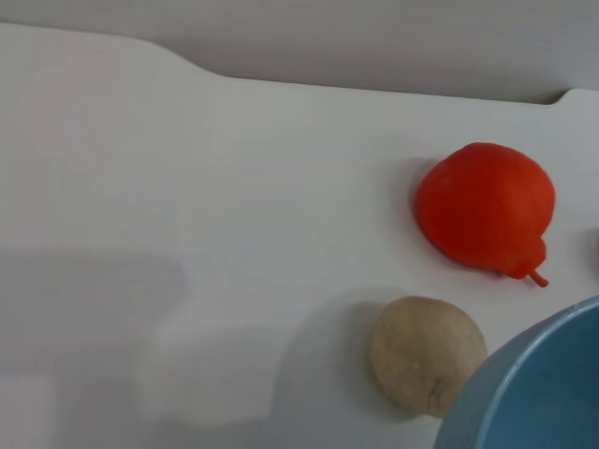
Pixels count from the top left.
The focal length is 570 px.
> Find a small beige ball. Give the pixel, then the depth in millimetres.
<426, 354>, 275 millimeters
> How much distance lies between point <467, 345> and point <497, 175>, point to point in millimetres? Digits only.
106
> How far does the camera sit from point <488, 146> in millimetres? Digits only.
355
